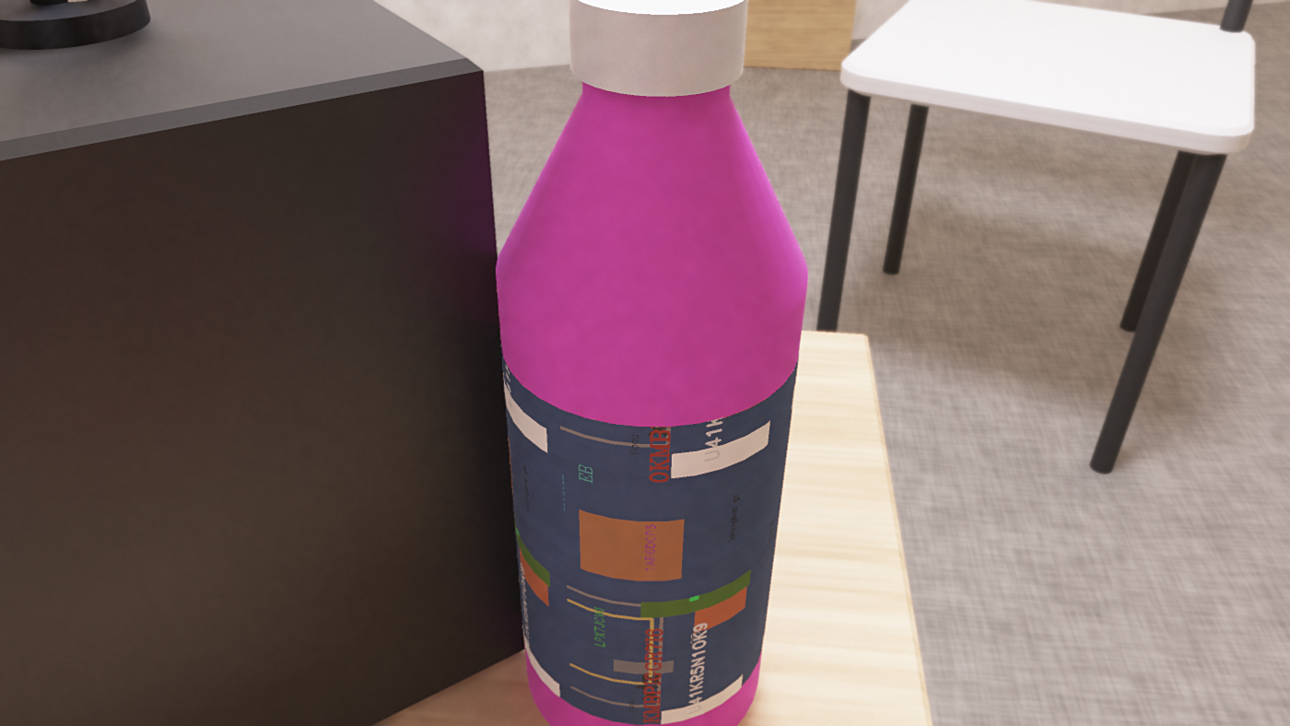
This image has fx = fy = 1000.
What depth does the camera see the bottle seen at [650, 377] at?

Its depth is about 0.175 m.

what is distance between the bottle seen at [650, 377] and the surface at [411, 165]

Roughly 0.057 m.

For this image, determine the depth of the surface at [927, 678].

It's roughly 1.014 m from the lens.

